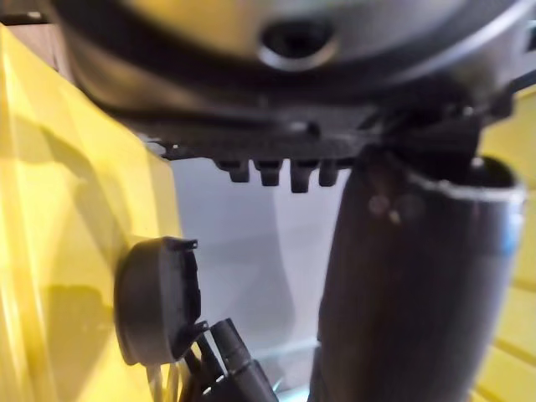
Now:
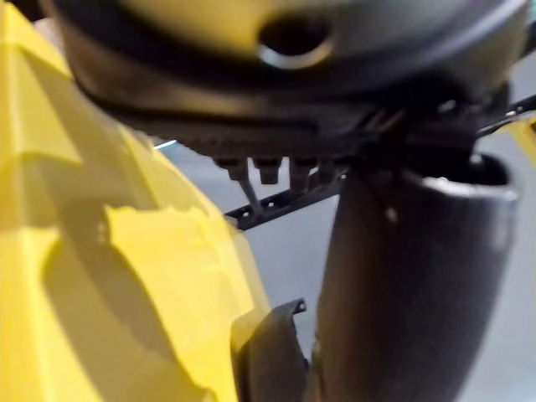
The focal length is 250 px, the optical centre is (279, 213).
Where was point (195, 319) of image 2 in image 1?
[93, 209]
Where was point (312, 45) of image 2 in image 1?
on the gripper
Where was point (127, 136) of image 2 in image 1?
[58, 86]
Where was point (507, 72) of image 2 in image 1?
on the gripper
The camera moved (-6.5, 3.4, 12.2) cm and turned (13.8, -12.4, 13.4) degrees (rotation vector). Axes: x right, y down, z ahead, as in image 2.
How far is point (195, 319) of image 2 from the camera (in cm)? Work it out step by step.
In image 1: (93, 209)
Lens distortion: small
With the camera's turn undone = (93, 209) rotated by (-13.8, 12.4, -13.4) degrees = (171, 301)
Shift in x = 171 − 195 = -24 px
Pixels from centre = 171 − 279 = -108 px
Depth = (focal length × move right − pixels from centre × move ahead) ÷ shift = (250 × (-6.5) − (-108) × 12.2) ÷ (-24) = (-1625 − (-1317.6)) ÷ (-24) = -307.4 ÷ (-24) = 12.8 cm
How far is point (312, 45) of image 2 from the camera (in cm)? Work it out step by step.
In image 1: it moves with the camera, so can't triangulate
Estimated depth ≈ 4.3 cm
